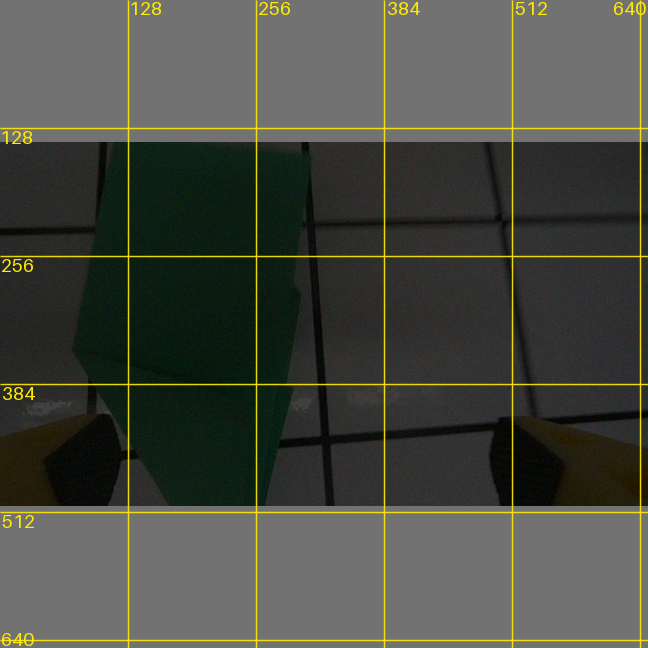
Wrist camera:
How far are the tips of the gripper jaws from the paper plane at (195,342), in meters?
0.113 m.
